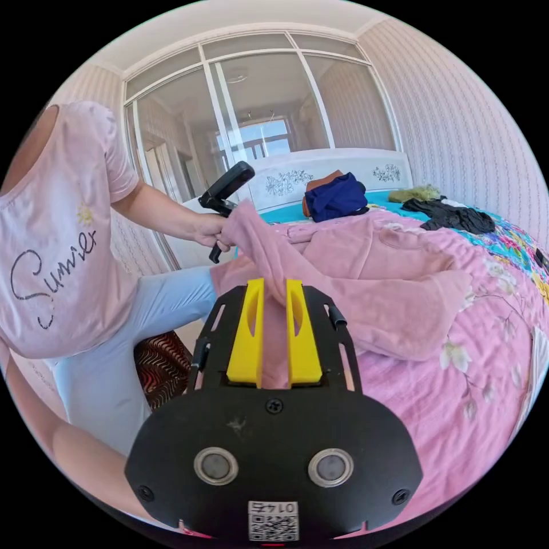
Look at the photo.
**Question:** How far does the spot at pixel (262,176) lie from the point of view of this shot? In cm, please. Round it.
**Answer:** 108 centimetres

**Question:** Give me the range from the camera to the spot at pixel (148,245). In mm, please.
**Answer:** 1211 millimetres

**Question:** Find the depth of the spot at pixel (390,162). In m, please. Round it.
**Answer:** 1.04 metres

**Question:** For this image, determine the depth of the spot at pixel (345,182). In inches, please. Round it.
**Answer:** 24 inches

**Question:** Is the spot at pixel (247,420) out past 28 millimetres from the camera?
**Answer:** yep

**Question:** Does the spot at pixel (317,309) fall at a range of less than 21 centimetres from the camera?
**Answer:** yep

